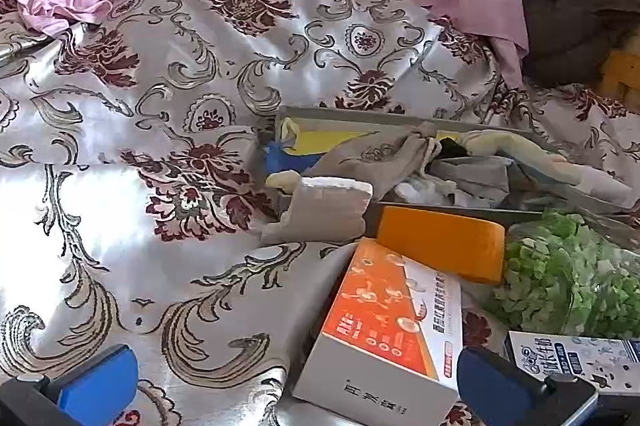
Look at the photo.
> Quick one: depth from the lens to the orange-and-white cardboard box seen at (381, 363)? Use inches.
About 9.0 in
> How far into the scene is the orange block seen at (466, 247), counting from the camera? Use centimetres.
About 32.9 cm
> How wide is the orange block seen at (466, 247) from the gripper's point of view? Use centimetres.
About 4.0 cm
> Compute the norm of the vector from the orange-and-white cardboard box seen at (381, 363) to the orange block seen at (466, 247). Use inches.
About 5.4 in
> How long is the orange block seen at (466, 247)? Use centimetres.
About 9.4 cm
